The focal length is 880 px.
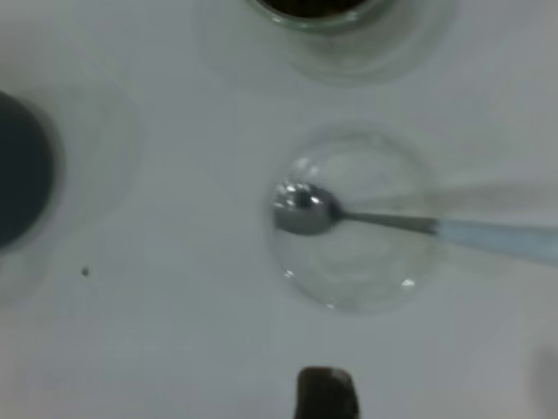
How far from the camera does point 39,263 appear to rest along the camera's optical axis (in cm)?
47.9

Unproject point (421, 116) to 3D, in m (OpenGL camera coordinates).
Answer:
(0.069, 0.045, -0.431)

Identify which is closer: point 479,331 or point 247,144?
point 479,331

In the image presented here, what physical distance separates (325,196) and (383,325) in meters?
0.068

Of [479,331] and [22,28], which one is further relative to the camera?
[22,28]

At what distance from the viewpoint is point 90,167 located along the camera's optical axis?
0.480 metres

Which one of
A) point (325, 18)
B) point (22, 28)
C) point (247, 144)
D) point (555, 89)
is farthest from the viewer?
point (22, 28)

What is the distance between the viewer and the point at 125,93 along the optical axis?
0.483 m

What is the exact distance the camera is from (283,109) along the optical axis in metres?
0.453

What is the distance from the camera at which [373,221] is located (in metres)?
0.427

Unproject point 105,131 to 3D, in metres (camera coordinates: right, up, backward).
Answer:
(-0.096, 0.043, -0.482)

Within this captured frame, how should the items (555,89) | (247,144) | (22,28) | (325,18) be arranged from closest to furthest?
(325,18), (555,89), (247,144), (22,28)

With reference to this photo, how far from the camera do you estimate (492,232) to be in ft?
1.348

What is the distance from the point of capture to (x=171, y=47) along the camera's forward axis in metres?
0.480

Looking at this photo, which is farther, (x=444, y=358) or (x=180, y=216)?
(x=180, y=216)

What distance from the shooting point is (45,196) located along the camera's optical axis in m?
0.474

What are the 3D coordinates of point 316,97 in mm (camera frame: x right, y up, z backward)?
(19, 57, -449)

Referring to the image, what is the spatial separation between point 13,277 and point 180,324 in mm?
104

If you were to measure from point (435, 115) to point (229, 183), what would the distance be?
108mm

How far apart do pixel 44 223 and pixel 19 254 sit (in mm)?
22

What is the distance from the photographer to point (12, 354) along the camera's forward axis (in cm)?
47.4

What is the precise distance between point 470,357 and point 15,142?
246 mm

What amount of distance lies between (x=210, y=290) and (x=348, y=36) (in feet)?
0.481
